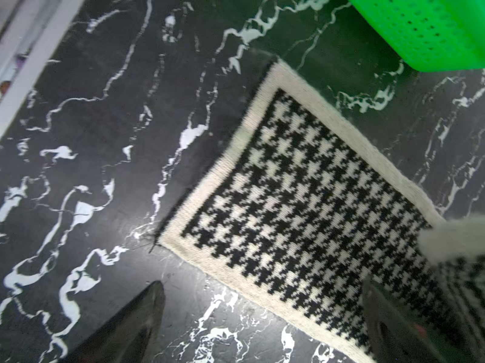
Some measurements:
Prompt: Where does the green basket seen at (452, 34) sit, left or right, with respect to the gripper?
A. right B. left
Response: A.

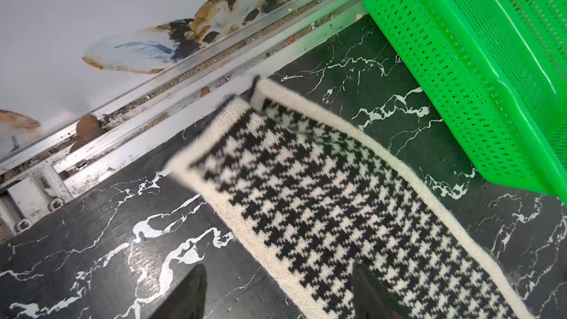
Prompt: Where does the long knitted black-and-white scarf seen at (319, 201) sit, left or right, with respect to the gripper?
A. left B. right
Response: B.

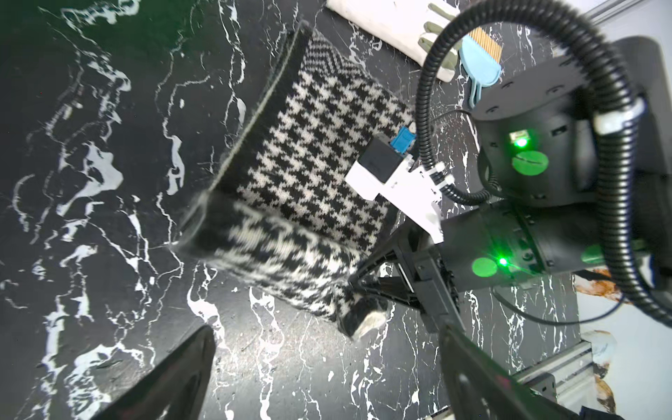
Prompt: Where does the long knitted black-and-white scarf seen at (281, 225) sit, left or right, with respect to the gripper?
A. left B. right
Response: A.

